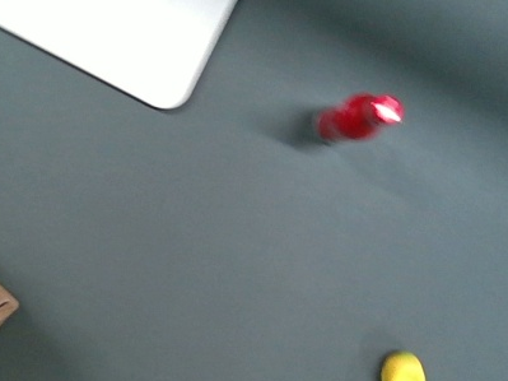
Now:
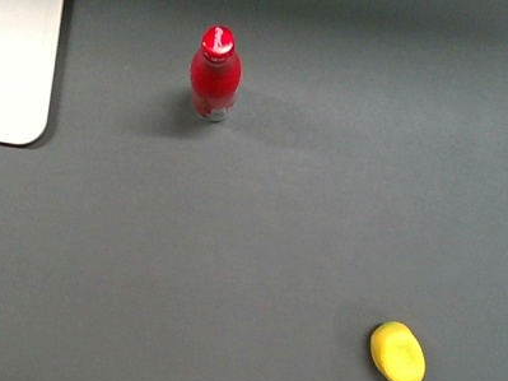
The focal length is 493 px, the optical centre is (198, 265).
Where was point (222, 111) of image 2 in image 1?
[342, 141]
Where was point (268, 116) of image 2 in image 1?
[372, 154]
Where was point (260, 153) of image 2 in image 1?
[354, 183]
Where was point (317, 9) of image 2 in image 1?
[446, 76]
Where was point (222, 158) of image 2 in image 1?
[322, 176]
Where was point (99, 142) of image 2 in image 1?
[225, 127]
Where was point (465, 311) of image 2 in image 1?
[465, 362]
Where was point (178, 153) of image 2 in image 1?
[288, 160]
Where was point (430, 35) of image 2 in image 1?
out of view
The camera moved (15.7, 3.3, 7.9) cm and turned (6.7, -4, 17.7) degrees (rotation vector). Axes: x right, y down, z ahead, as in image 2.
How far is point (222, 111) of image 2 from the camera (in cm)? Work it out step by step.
Same point in image 1: (342, 141)
Lens distortion: small
Corrected for the turn = (342, 141) rotated by (-6.7, 4, -17.7) degrees = (339, 156)
Parallax in x = 339 - 222 = 117 px
Pixels from centre = 339 - 198 = 141 px
Depth = (focal length · move right - pixels from centre · move ahead) / parallax = (493 · 15.7 - 141 · 7.9) / 117 = (7740.1 - 1113.9) / 117 = 6626.2 / 117 = 56.6 cm
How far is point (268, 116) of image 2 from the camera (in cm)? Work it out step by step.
Same point in image 1: (372, 154)
Lens distortion: small
Corrected for the turn = (372, 154) rotated by (-6.7, 4, -17.7) degrees = (373, 158)
Parallax in x = 373 - 268 = 105 px
Pixels from centre = 373 - 198 = 175 px
Depth = (focal length · move right - pixels from centre · move ahead) / parallax = (493 · 15.7 - 175 · 7.9) / 105 = (7740.1 - 1382.5) / 105 = 6357.6 / 105 = 60.5 cm
